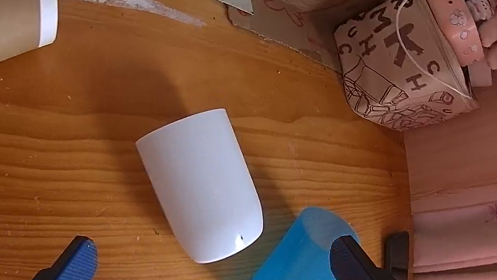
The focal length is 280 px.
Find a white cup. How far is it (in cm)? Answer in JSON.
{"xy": [201, 183], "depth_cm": 16.3}
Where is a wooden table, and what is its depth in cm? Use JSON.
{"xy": [28, 163], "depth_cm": 16.0}
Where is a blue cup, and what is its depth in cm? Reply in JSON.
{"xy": [293, 275], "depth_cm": 18.7}
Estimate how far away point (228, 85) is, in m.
0.251
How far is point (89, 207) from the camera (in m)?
0.176
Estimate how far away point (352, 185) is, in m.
0.314
